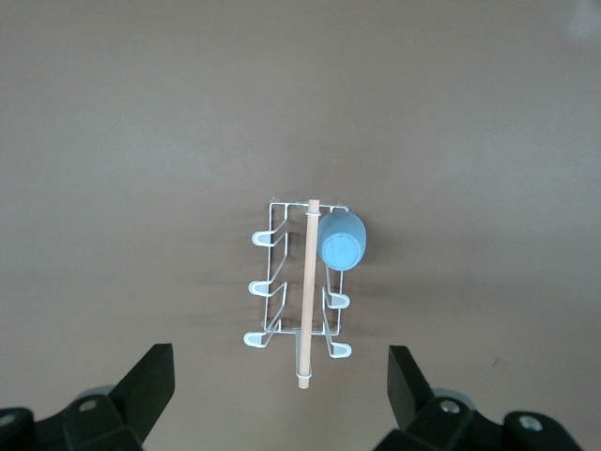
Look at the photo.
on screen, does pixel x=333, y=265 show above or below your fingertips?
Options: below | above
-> above
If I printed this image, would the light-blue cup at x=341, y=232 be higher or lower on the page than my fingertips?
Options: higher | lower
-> higher
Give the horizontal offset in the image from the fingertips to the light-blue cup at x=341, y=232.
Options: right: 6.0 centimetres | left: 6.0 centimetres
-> right: 6.0 centimetres
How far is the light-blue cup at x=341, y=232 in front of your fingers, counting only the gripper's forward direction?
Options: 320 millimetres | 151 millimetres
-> 320 millimetres
